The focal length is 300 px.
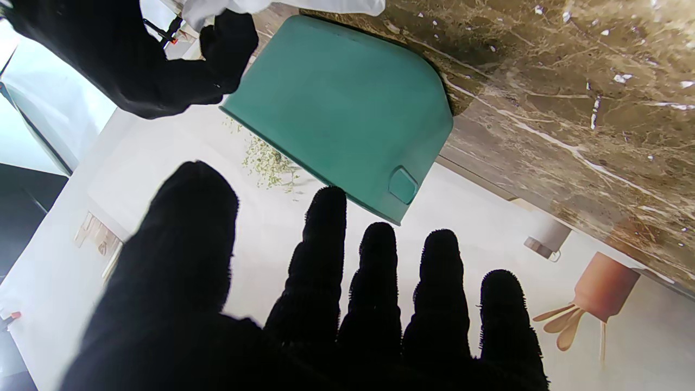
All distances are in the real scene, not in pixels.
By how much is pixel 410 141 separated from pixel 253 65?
0.204 meters

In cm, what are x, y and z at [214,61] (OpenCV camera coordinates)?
(-8.6, -8.7, 18.6)

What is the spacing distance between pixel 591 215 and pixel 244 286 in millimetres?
687

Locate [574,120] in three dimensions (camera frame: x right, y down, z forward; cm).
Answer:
(17.6, -6.3, 23.2)

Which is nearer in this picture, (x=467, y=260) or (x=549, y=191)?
(x=549, y=191)

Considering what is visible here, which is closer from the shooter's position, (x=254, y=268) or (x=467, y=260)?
(x=467, y=260)

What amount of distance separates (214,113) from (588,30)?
908 millimetres

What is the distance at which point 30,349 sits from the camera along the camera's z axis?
0.833 meters

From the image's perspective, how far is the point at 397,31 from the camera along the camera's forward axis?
0.860 ft

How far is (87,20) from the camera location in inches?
6.11

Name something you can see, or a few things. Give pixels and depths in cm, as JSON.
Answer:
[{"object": "container", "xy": [347, 114], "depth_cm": 26.6}]

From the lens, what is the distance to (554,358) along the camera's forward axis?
498 mm

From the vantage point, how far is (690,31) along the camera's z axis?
0.414 feet

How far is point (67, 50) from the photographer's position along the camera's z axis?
0.161 m

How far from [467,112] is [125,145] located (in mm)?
1073

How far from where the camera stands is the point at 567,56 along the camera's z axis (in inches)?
7.10

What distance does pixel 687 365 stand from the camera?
439 millimetres

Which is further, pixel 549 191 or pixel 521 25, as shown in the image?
pixel 549 191
